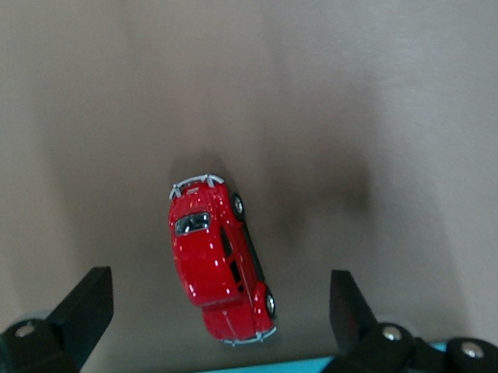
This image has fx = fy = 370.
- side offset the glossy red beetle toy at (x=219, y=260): Left by 0.2 inches.
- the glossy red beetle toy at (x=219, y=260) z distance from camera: 8.2 inches.
